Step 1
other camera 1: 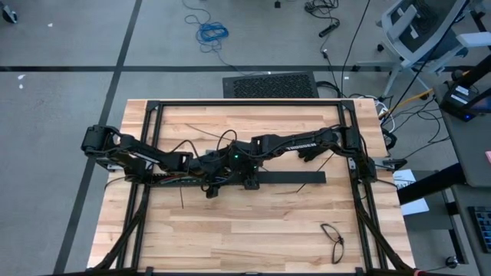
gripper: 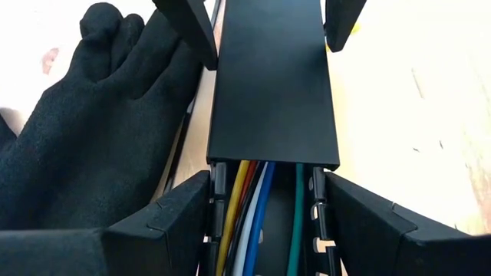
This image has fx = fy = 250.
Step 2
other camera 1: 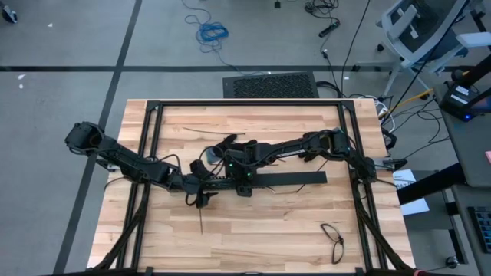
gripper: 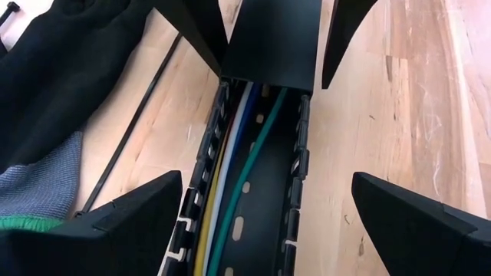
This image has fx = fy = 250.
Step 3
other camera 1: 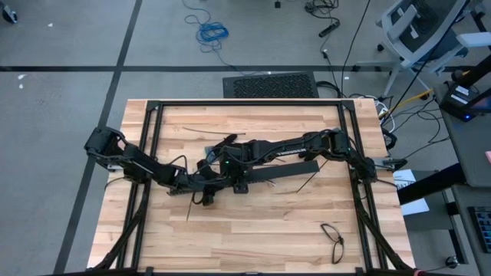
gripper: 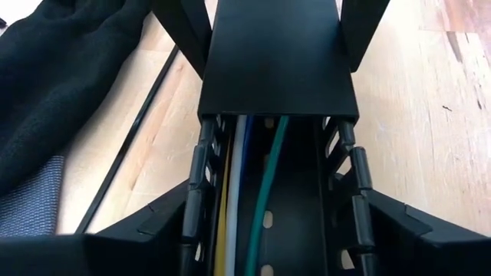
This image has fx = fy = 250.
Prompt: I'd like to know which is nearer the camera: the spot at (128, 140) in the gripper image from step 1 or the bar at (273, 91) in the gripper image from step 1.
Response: It's the bar at (273, 91) in the gripper image from step 1.

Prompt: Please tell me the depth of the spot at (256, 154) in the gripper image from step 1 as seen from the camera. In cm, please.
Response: The camera is 9.2 centimetres from the spot at (256, 154) in the gripper image from step 1.

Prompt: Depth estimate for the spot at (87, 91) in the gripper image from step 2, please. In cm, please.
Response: I'd estimate 16.9 centimetres.

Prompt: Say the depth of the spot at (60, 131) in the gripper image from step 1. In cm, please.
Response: It's about 12.2 centimetres away.

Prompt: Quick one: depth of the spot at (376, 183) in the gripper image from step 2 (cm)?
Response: It's 9.0 centimetres away.

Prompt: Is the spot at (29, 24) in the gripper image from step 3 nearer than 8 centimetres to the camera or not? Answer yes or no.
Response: No.

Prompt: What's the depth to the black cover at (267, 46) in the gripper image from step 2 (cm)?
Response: Estimated at 13.9 centimetres.

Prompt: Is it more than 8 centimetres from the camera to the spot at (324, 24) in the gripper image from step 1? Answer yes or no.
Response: Yes.

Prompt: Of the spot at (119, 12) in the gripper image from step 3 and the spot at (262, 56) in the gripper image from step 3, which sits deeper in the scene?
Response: The spot at (119, 12) in the gripper image from step 3 is further.

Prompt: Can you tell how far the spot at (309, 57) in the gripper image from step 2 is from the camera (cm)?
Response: It's roughly 13.6 centimetres from the lens.

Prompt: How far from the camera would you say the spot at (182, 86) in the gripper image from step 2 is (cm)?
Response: Roughly 18.9 centimetres from the viewpoint.

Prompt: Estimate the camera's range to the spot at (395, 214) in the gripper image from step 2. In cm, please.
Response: I'd say 7.9 centimetres.

